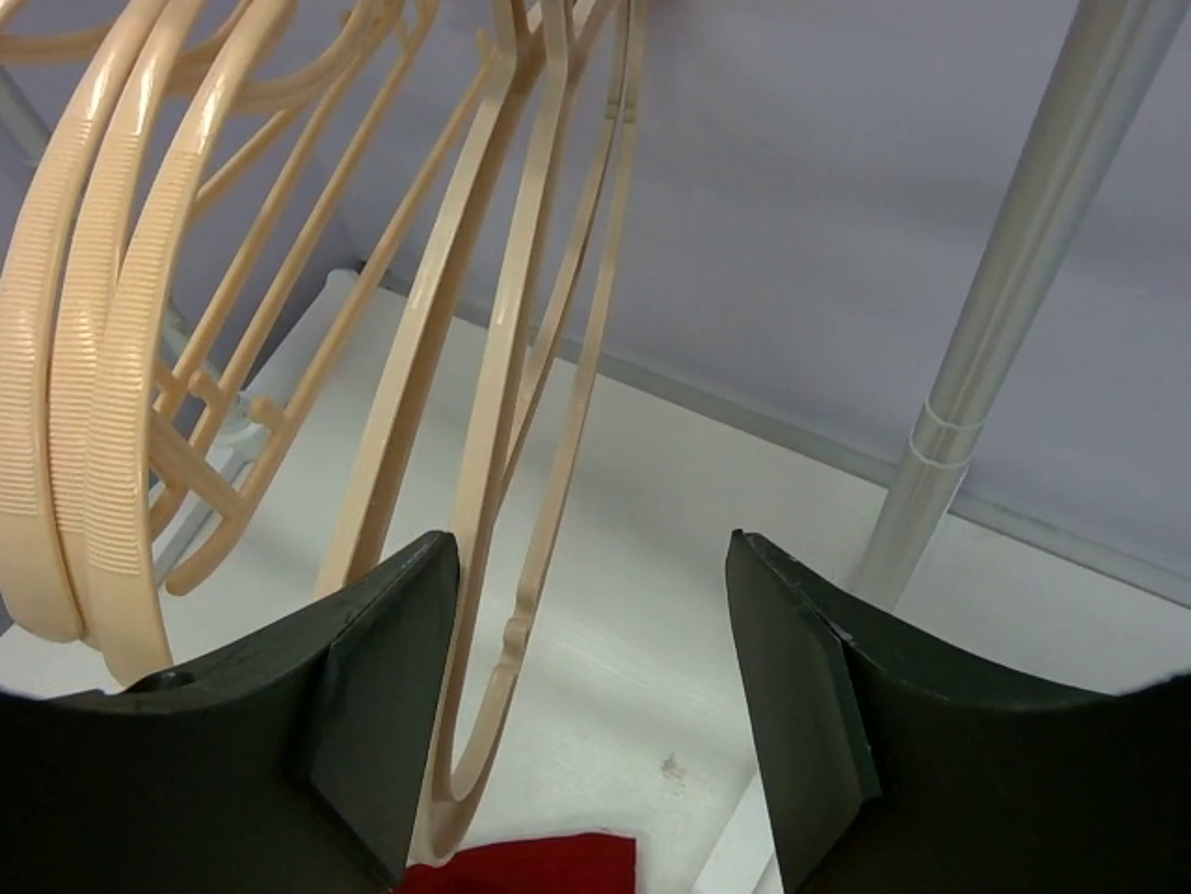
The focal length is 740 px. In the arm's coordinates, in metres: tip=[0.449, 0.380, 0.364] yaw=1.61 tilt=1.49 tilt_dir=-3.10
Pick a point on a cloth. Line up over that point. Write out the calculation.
Cloth: pixel (577, 865)
Where the gripper would land: (640, 835)
Offset right in the picture ≈ -0.036 m
Offset up in the picture ≈ -0.018 m
Picture right, in the arm's axes = (cos(yaw), sin(yaw)) = (cos(1.61), sin(1.61)) = (-0.039, 0.999)
Picture up, in the arm's axes = (-sin(yaw), cos(yaw)) = (-0.999, -0.039)
Move = offset right · picture right + offset up · picture up = -0.036 · (-0.039, 0.999) + (-0.018) · (-0.999, -0.039) = (0.019, -0.035) m
Target = tip + move = (0.449, 0.380) + (0.019, -0.035) = (0.468, 0.345) m
Distance to move = √(0.019² + (-0.035)²) = 0.040 m
Already lined up (within 0.02 m)? 0.040 ≥ 0.02, so no
